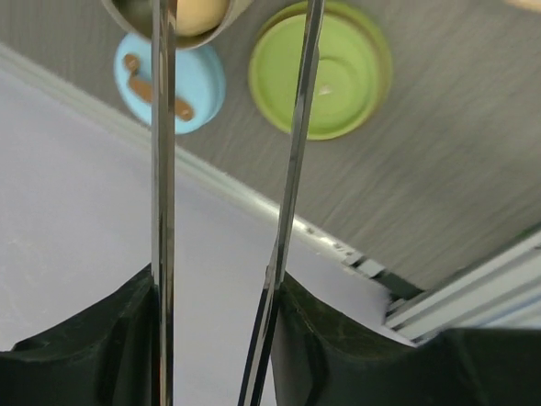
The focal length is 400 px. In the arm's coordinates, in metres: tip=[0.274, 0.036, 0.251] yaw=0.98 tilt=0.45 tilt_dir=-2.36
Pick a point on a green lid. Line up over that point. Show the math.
Green lid: at (346, 73)
Spot straight below the gripper: (349, 52)
Offset right in the picture: about 0.002 m
Offset up in the picture: about -0.016 m
Picture right, in the arm's axes = (cos(yaw), sin(yaw)) = (cos(0.98), sin(0.98)) = (0.557, 0.830)
Picture up, in the arm's axes = (-sin(yaw), cos(yaw)) = (-0.830, 0.557)
Move = offset right * picture right + offset up * picture up = 0.002 * (0.557, 0.830) + (-0.016) * (-0.830, 0.557) = (0.014, -0.007) m
New position = tip + move = (0.274, 0.036) + (0.014, -0.007) = (0.288, 0.029) m
Length of the move = sqrt(0.014^2 + (-0.007)^2) = 0.016 m
Lined up to begin with (within 0.02 m)? 0.016 < 0.02, so yes
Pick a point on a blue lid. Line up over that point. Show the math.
Blue lid: at (196, 84)
Spot straight below the gripper: (349, 52)
Offset right in the picture: about -0.124 m
Offset up in the picture: about -0.046 m
Picture right, in the arm's axes = (cos(yaw), sin(yaw)) = (cos(0.98), sin(0.98)) = (0.557, 0.830)
Picture up, in the arm's axes = (-sin(yaw), cos(yaw)) = (-0.830, 0.557)
Move = offset right * picture right + offset up * picture up = -0.124 * (0.557, 0.830) + (-0.046) * (-0.830, 0.557) = (-0.031, -0.129) m
New position = tip + move = (0.274, 0.036) + (-0.031, -0.129) = (0.243, -0.093) m
Length of the move = sqrt((-0.031)^2 + (-0.129)^2) = 0.133 m
Lined up to begin with (within 0.02 m)? 0.133 >= 0.02, so no
